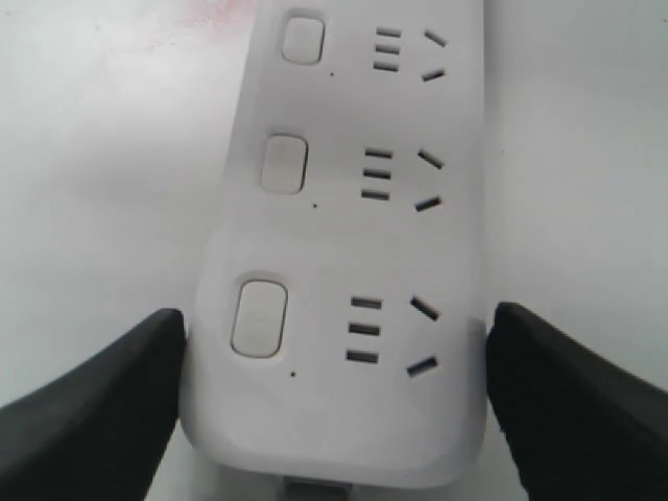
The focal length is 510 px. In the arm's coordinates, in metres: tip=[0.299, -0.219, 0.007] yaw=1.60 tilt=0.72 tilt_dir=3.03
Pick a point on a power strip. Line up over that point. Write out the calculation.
Power strip: pixel (346, 239)
Where the gripper would land: (339, 364)
Error right in the picture ~ 0.000 m
Error up in the picture ~ 0.027 m
Picture right, in the arm's axes = (cos(yaw), sin(yaw)) = (cos(1.60), sin(1.60)) = (-0.029, 1.000)
Picture up, in the arm's axes = (-sin(yaw), cos(yaw)) = (-1.000, -0.029)
Move = error right * picture right + error up * picture up = 0.000 * (-0.029, 1.000) + 0.027 * (-1.000, -0.029) = (-0.027, -0.001) m
Goal = tip + move = (0.299, -0.219) + (-0.027, -0.001) = (0.272, -0.220) m
Length of the move = sqrt((-0.027)**2 + (-0.001)**2) = 0.027 m
Already lined up (within 0.02 m)? 0.027 >= 0.02, so no
